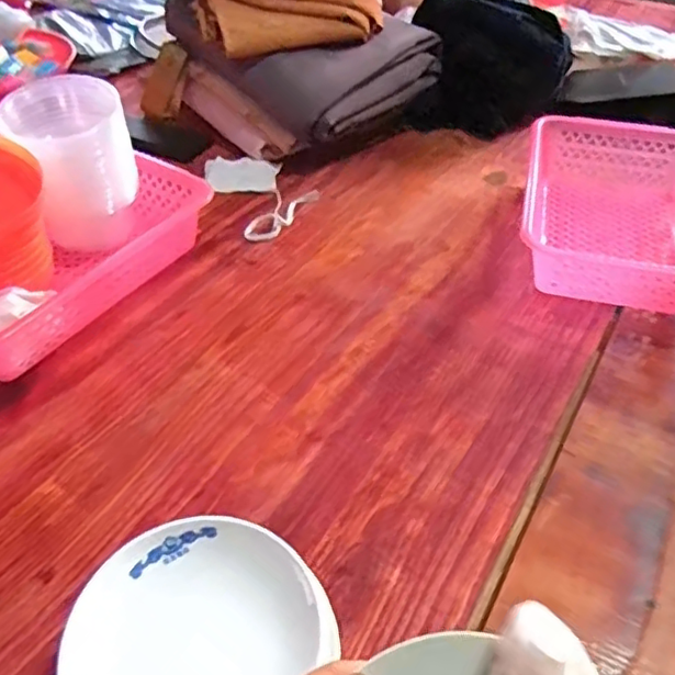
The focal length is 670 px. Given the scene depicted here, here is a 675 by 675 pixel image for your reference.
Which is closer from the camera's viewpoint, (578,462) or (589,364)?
(578,462)

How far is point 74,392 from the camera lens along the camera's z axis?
611 millimetres

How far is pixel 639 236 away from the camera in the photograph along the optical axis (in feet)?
2.591

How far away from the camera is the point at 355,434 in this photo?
0.576 metres

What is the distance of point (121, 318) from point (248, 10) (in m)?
0.449

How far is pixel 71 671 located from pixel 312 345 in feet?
1.132

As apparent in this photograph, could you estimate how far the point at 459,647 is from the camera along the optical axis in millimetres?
274

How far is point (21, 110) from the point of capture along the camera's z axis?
0.672m

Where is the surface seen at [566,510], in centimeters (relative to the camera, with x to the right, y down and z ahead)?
(17.7, 13.4, 51.9)

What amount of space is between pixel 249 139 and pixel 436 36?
0.294 metres

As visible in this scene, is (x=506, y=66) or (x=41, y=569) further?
(x=506, y=66)

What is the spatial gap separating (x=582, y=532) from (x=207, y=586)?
0.901 ft

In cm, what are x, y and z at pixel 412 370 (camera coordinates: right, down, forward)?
(7.0, 3.1, 62.6)

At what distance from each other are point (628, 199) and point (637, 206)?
0.018 meters

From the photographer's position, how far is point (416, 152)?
0.937m

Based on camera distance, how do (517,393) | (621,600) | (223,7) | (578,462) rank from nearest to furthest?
(621,600), (578,462), (517,393), (223,7)

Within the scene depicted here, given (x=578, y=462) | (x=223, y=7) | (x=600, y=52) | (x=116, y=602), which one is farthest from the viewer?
(x=600, y=52)

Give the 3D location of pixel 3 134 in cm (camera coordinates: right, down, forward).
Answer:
(-32.8, -20.0, 65.9)

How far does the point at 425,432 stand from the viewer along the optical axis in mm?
578

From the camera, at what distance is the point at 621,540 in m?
0.506

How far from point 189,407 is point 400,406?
18.6 centimetres

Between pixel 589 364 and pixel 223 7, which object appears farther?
pixel 223 7

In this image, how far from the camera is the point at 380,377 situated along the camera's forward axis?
2.036 feet
